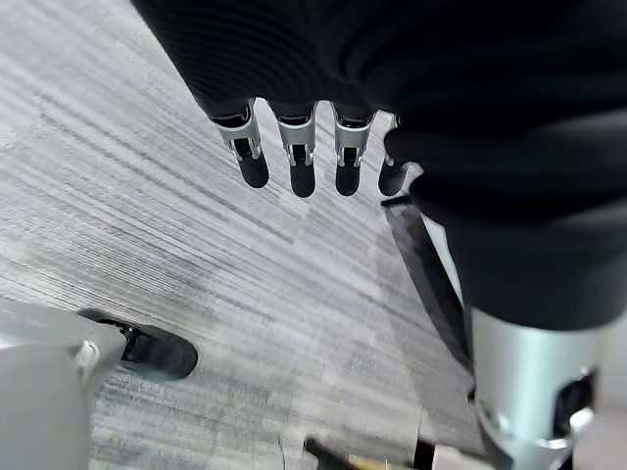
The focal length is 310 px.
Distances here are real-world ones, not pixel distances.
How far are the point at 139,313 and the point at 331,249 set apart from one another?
15.57 inches

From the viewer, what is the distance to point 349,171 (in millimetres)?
181

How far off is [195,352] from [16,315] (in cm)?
33.6

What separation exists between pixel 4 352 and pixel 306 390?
53.1 cm

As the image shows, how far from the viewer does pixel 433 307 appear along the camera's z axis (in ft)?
2.787

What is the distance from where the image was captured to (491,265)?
64mm

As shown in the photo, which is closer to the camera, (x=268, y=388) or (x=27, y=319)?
(x=27, y=319)

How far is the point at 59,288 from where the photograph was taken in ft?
1.485

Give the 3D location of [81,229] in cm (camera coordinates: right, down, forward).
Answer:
(-37.1, -3.6, 47.9)

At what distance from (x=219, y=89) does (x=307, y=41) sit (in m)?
0.035

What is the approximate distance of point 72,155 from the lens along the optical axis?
0.490m

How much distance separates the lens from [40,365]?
160 mm

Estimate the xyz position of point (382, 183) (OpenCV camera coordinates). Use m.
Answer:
(0.037, -0.042, 0.183)

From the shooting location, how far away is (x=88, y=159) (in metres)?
0.500

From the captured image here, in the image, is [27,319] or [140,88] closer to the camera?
[27,319]

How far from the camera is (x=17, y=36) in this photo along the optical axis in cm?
47.8

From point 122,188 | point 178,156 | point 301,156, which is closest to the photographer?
point 301,156

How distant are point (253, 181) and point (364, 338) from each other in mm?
596

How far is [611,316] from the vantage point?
0.061 metres

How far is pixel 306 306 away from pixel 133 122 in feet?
1.530

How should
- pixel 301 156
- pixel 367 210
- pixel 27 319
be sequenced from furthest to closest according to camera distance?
pixel 367 210 → pixel 27 319 → pixel 301 156

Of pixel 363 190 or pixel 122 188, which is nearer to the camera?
pixel 122 188

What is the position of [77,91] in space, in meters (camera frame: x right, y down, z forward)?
(-0.403, -0.269, 0.509)
